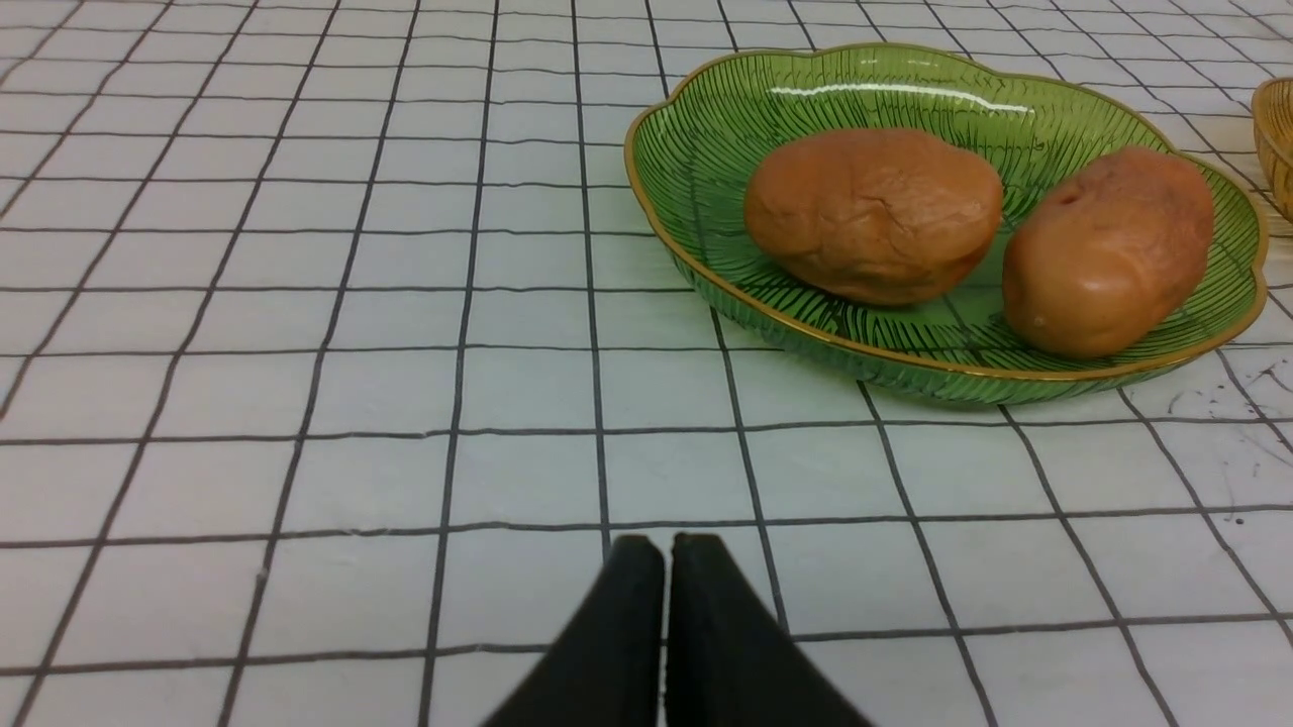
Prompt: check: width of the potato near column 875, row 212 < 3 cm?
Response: no

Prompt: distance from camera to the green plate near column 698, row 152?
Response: 42.3 cm, roughly.

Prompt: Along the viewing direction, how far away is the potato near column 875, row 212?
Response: The potato near column 875, row 212 sits about 31.8 cm away.

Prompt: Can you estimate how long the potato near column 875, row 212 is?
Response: Somewhere around 9.2 cm.

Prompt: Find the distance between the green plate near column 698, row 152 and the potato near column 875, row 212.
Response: It's about 12.7 cm.

